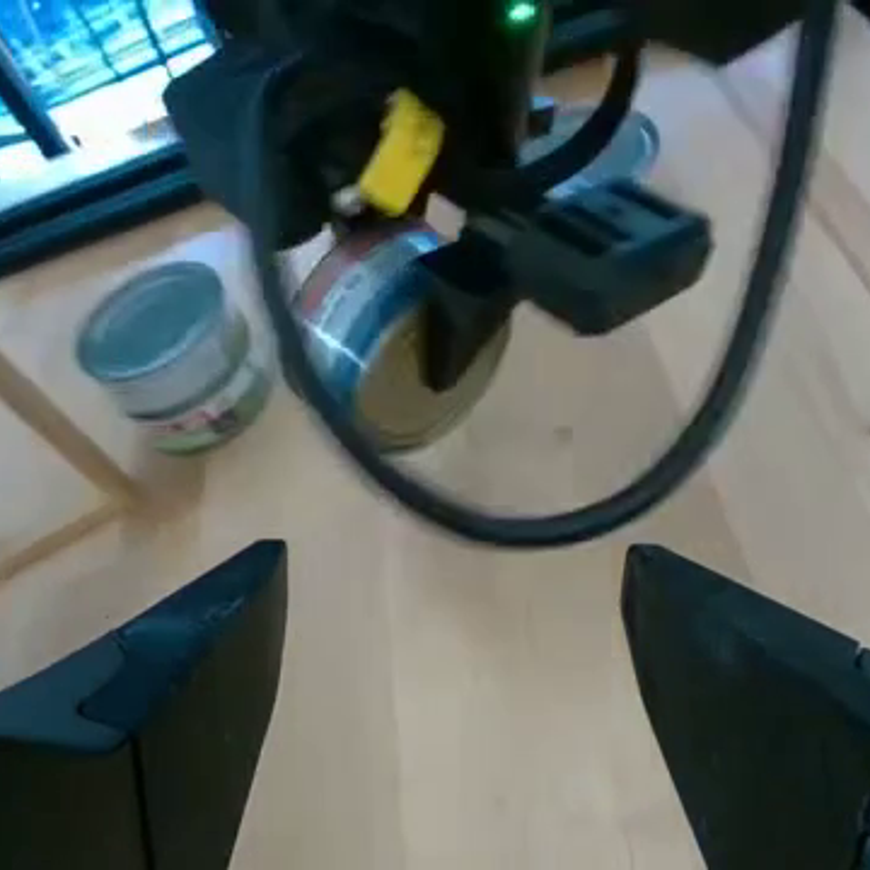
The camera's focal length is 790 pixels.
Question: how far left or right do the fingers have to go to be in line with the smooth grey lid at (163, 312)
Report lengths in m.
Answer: 0.126 left

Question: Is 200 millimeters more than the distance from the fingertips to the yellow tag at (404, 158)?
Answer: Yep.

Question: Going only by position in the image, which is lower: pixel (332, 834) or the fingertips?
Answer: Pixel (332, 834).

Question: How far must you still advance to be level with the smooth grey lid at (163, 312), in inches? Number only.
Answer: 11.9

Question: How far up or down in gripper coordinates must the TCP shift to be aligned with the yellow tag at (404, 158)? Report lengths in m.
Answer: 0.056 up

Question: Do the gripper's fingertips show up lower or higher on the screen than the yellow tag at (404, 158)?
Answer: Lower.

